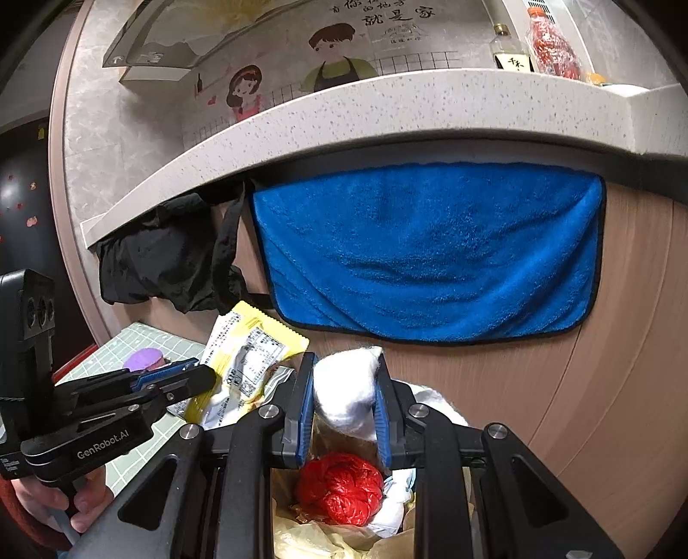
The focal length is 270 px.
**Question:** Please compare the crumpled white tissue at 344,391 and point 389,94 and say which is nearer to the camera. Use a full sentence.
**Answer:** Between the crumpled white tissue at 344,391 and point 389,94, the one more in the foreground is the crumpled white tissue at 344,391.

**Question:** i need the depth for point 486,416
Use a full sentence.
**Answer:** The camera depth at point 486,416 is 11 in.

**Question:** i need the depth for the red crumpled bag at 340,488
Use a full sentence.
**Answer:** Along the camera's viewing axis, the red crumpled bag at 340,488 is 10 in out.

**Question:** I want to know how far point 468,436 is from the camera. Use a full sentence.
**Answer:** The distance from the camera to point 468,436 is 3 in.

